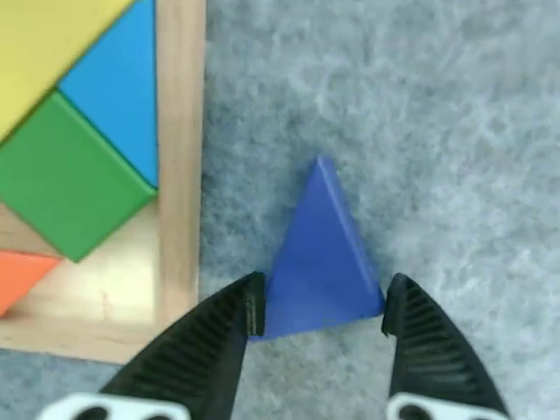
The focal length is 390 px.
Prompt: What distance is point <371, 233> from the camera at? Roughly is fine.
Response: Maybe 0.12m.

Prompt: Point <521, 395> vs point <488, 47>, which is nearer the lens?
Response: Should be point <488, 47>.

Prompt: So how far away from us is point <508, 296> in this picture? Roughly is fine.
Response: It's roughly 0.12m from the lens.

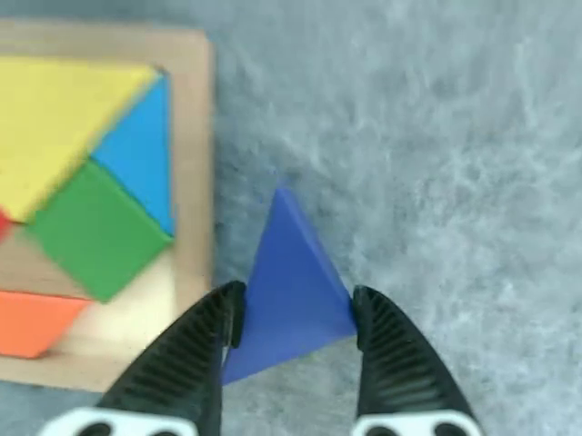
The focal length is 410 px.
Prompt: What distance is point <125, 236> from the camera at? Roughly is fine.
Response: Maybe 0.13m.

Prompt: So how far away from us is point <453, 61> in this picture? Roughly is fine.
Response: It's roughly 0.12m from the lens.

